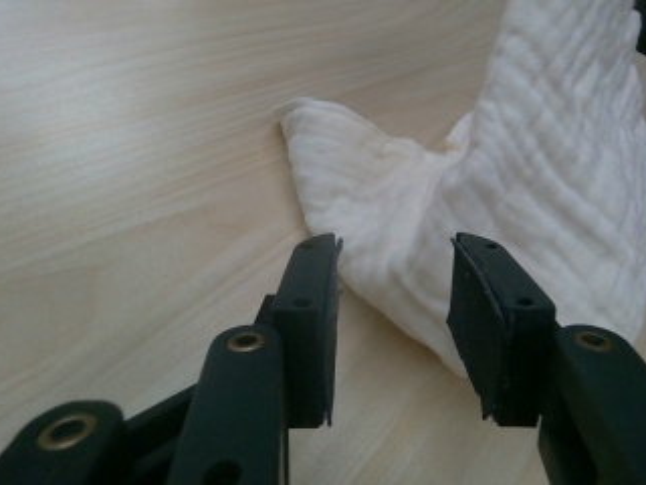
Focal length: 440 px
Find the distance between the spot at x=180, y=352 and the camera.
14.4 cm.
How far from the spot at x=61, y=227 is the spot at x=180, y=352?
6.7 cm.
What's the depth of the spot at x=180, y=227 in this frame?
17.6 cm.
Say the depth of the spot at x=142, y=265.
16.2 cm.
